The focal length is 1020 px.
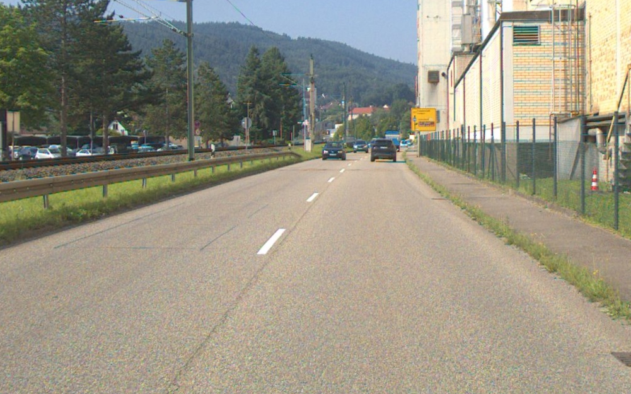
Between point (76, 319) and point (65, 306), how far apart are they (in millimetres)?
683

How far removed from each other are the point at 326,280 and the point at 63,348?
4.30 m

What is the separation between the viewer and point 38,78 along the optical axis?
255 ft

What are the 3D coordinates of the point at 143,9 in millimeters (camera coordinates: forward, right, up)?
(50482, -8498, 8856)

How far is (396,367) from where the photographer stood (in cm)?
714

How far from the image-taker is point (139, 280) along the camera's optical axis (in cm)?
1154

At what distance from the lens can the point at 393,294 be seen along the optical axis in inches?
417

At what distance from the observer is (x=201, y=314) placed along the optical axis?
9.24m

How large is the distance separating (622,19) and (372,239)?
42.1ft

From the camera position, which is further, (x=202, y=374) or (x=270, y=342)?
(x=270, y=342)

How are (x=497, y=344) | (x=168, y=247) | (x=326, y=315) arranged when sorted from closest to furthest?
(x=497, y=344), (x=326, y=315), (x=168, y=247)

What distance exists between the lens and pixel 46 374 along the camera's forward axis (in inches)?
273

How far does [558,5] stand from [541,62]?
6.37m

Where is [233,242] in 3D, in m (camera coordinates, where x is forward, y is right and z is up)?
(15.64, -1.24, -0.65)

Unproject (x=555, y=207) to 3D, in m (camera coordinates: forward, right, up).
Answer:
(21.28, 5.07, -0.21)

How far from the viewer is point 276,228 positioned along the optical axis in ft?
60.3

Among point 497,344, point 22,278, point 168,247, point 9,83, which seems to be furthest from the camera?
point 9,83

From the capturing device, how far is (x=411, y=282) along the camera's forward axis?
37.4ft

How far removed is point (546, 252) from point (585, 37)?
65.1 feet

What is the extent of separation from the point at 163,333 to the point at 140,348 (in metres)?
0.66

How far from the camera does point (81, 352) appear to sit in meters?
7.65

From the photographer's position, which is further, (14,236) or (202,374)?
(14,236)
